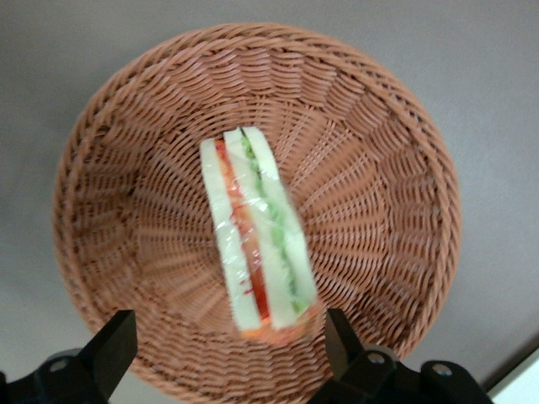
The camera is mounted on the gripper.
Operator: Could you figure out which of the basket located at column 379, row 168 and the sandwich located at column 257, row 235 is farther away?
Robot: basket
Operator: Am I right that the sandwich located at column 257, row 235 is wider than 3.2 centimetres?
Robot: yes
